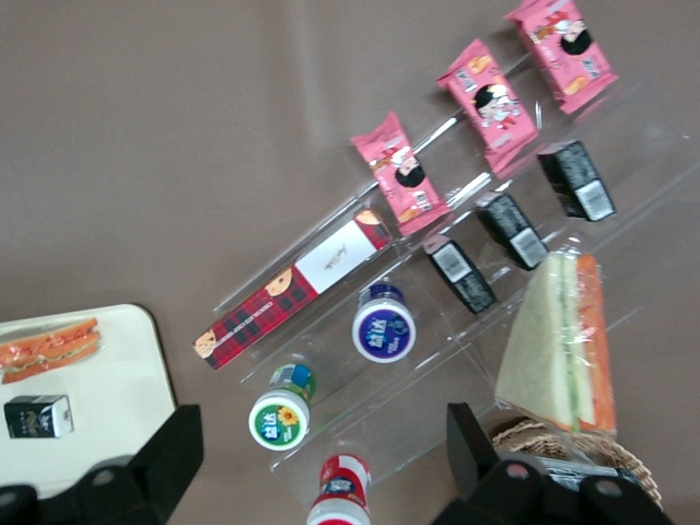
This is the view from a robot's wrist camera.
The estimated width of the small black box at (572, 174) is 3.9 cm.
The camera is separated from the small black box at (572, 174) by 35.9 cm.
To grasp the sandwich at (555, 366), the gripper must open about 7.6 cm.
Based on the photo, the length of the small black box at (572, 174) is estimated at 7.6 cm.
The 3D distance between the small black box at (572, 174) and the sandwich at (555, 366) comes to 16.7 cm.
